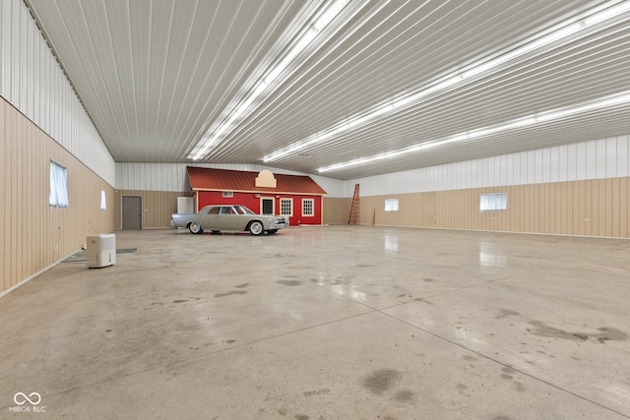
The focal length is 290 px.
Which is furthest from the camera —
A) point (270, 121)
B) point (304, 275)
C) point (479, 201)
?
point (479, 201)

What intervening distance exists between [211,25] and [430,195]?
56.0ft

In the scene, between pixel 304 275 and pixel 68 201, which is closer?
pixel 304 275

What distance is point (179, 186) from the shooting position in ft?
61.2

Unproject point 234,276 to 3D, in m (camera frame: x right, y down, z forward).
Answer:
(-1.35, 1.12, 4.80)

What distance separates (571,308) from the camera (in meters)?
3.25

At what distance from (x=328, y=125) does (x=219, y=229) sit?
21.8 feet

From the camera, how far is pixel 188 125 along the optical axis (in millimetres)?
11148

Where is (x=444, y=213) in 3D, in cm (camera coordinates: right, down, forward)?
(826, 25, 1823)

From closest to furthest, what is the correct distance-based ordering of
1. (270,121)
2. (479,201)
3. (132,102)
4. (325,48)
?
(325,48) < (132,102) < (270,121) < (479,201)

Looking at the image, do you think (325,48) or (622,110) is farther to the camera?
(622,110)

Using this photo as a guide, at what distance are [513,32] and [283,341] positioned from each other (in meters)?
6.67

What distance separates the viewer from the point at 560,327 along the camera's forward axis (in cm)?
274

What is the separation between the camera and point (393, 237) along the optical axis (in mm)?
12352

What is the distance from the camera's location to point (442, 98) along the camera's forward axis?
8.38 metres

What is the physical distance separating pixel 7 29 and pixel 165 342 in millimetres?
4979

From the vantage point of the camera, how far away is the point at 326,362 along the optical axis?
6.84 feet

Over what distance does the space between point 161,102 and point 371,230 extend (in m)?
12.3

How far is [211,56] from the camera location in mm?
6250

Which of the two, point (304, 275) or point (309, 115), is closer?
point (304, 275)

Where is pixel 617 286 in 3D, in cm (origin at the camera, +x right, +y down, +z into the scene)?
(443, 112, 418)

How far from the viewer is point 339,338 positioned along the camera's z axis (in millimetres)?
2480

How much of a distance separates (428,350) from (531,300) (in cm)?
220
